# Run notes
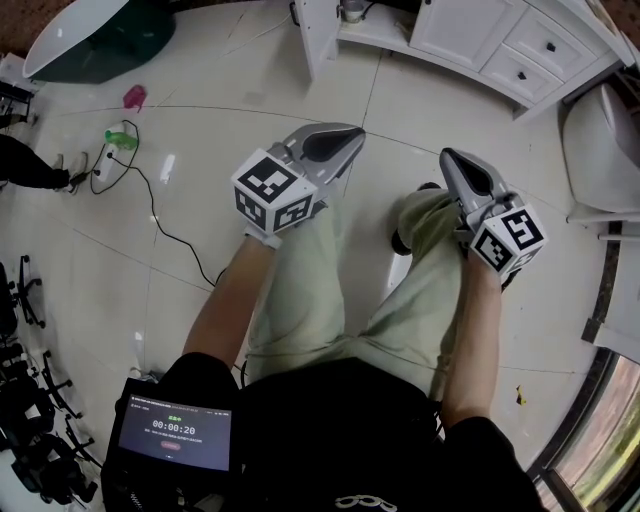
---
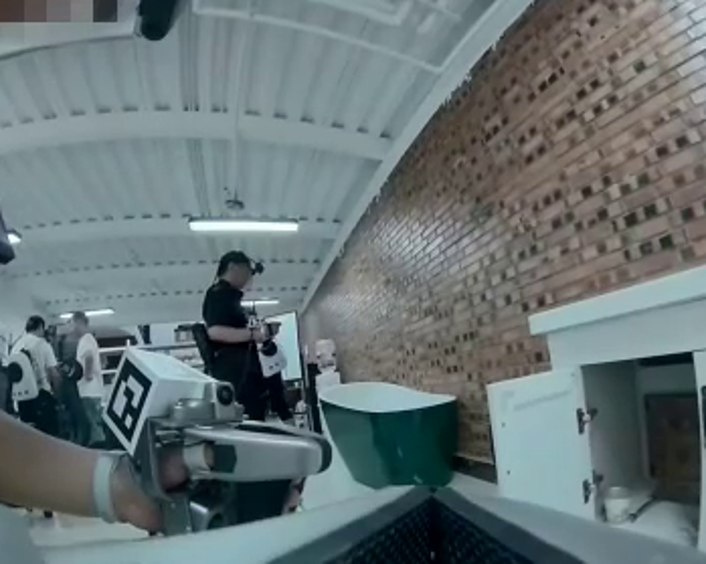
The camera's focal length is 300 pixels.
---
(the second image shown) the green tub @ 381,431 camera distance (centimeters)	162
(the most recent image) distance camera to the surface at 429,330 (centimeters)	208
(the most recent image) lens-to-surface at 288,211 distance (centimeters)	415
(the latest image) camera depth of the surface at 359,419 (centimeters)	175
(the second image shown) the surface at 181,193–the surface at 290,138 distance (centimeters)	166
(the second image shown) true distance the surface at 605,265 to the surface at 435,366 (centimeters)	134
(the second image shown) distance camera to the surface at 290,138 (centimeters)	273
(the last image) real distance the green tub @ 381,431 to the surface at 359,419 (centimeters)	18
